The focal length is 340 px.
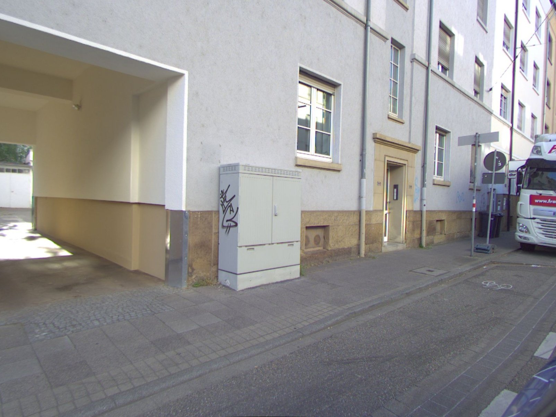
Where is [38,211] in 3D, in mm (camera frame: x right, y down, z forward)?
(-8758, 122, 12336)

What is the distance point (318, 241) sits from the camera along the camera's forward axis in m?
7.57

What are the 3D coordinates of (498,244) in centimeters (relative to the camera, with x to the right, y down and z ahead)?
(754, 118, 1207)

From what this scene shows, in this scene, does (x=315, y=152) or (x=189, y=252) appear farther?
(x=315, y=152)

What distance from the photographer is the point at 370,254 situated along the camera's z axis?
28.1 feet

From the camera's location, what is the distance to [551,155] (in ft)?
35.1

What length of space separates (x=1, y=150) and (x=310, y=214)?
35.1 m

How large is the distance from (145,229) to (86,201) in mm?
3145

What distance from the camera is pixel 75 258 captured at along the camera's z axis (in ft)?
22.9

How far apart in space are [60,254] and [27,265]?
122 centimetres

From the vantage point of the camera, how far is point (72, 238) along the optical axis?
9063 mm

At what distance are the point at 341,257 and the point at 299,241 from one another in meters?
2.19

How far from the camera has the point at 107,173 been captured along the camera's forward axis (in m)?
6.98

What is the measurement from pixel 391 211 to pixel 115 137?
770cm

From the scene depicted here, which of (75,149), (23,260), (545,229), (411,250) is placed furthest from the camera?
(545,229)

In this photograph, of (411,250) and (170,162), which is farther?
(411,250)

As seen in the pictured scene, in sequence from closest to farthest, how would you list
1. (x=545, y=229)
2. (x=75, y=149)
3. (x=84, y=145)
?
(x=84, y=145) → (x=75, y=149) → (x=545, y=229)

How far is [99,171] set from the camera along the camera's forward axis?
7.35 meters

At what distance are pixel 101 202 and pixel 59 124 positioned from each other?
3995 millimetres

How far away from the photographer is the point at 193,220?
514 cm

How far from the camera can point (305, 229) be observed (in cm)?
694

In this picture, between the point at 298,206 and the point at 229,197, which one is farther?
the point at 298,206

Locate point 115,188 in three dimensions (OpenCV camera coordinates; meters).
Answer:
(-3.18, -0.37, 6.66)
